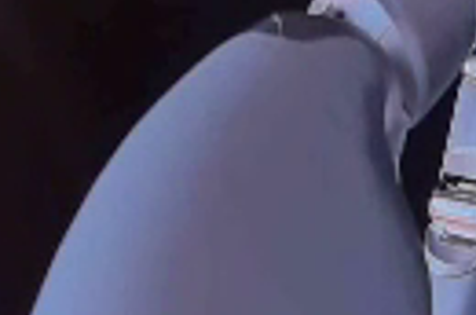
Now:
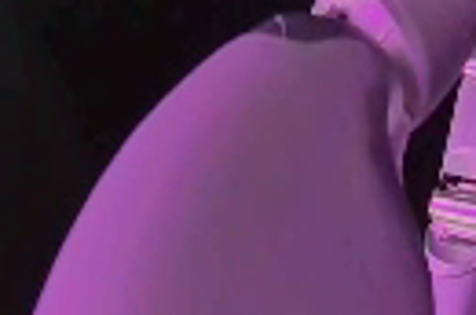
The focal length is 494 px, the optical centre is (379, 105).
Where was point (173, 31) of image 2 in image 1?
[180, 14]
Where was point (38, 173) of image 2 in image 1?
[47, 161]
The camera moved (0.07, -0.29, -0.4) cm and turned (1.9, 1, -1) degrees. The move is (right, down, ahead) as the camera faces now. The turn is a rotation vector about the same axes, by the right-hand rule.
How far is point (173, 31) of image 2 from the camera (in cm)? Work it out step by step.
Same point in image 1: (180, 14)
Lens distortion: too large to triangulate
Depth by eye ≈ 77.7 cm
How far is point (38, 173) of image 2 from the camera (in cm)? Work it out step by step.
Same point in image 1: (47, 161)
Lens distortion: too large to triangulate
Depth by eye ≈ 75.5 cm
